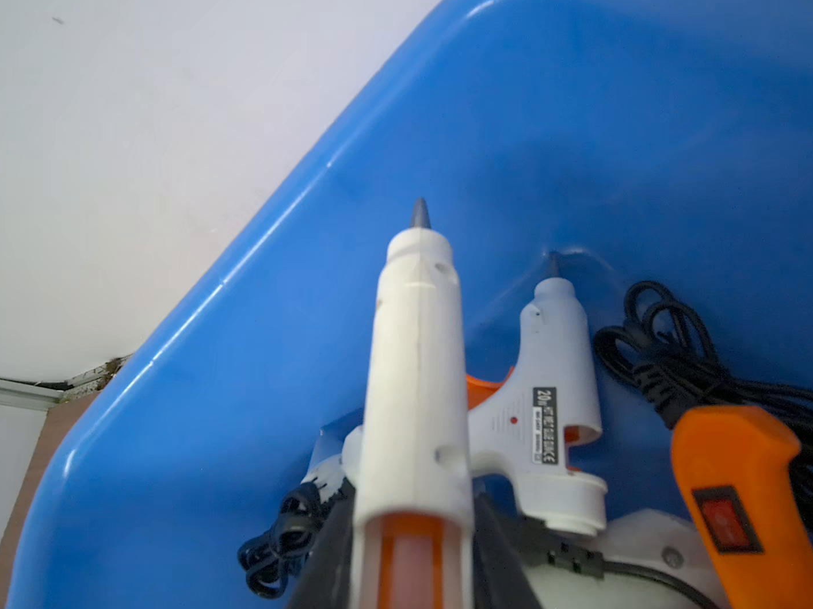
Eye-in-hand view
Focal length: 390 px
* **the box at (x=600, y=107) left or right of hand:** right
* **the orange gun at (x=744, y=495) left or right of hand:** right
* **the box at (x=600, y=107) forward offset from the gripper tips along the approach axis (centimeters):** 7.9
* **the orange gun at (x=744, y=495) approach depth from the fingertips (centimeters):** 0.8
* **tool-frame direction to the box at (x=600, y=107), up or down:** up
